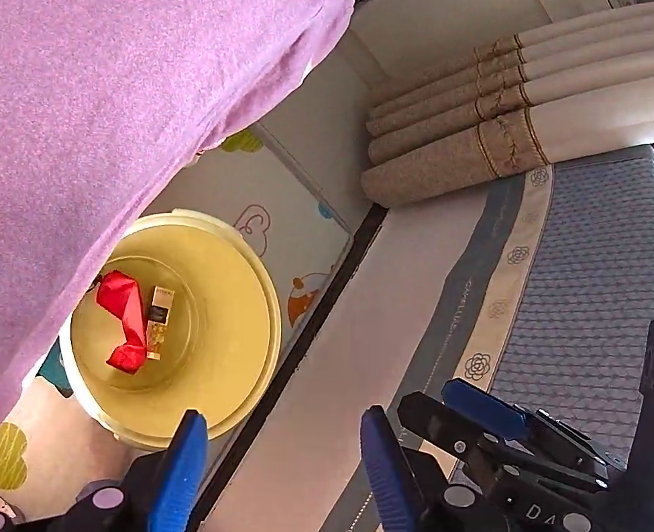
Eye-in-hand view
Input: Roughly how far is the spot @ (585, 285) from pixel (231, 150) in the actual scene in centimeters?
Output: My estimate is 69.1 centimeters.
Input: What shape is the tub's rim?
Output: Round, like a circle
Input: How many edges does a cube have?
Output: A cube has 12 edges.
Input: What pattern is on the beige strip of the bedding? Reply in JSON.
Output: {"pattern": "flowers"}
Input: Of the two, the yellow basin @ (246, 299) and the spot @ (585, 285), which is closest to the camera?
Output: The spot @ (585, 285) is closest.
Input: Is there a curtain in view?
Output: Yes, a curtain hangs in view.
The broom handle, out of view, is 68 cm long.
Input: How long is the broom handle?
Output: The broom handle is 68 cm long.
